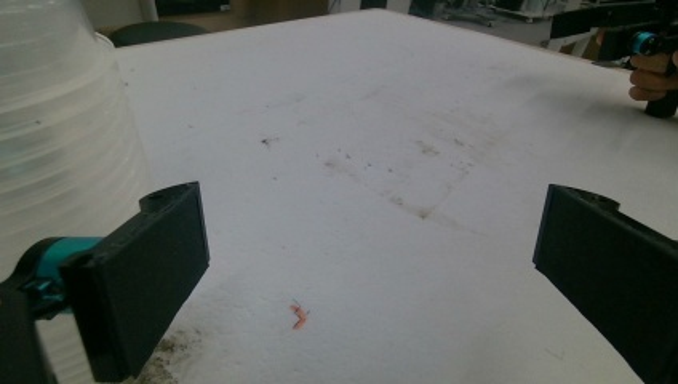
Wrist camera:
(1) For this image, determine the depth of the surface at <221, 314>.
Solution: 13.3cm
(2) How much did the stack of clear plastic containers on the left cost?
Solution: The photo can't show what the containers cost, so I can't tell.
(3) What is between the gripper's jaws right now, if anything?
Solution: Nothing, the jaws are open and empty.
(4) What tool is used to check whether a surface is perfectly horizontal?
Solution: A spirit level.
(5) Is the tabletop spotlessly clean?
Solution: No, the white surface has dark smudges and bits of dirt on it.
